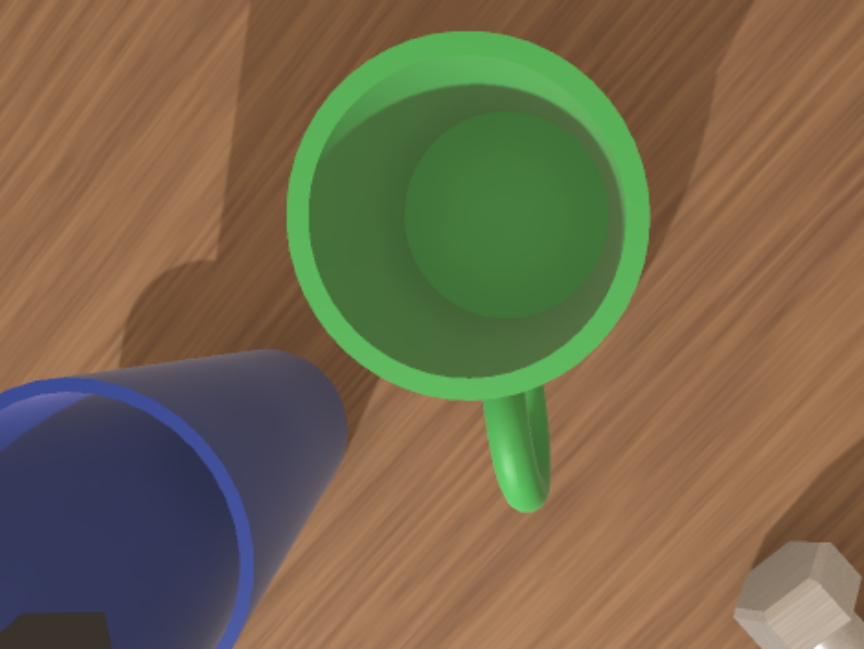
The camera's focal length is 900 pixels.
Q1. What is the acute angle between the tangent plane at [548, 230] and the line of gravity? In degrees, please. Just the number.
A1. 90

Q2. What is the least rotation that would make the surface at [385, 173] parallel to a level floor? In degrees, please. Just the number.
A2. 88

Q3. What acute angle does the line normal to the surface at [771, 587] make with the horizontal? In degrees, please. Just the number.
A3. 0

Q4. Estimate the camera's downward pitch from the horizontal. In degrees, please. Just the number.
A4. 77

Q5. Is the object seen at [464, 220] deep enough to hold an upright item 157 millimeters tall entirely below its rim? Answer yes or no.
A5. No.

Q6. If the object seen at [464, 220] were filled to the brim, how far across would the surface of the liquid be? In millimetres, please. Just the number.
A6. 67

